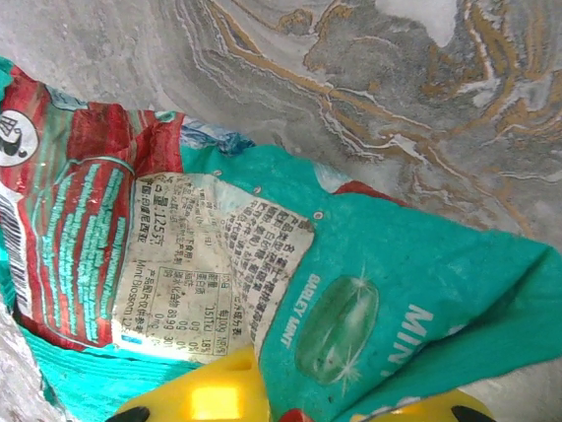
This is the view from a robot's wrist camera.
Which of the surface at 263,389 or the surface at 136,365 is the shorter distance from the camera? Answer in a sentence.
The closer one is the surface at 263,389.
What is the depth value of the surface at 118,46? Answer in a sentence.
It's about 12.9 cm away.
Out of the surface at 208,333 and the surface at 443,340, which one is the farther away? Answer in a sentence.
That's the surface at 208,333.
What depth does the camera see the surface at 55,362 at? Tell me briefly.
10.3 cm.
What distance is there between the surface at 443,340 and the surface at 136,365? Answer in a sentence.
It comes to 7.7 cm.
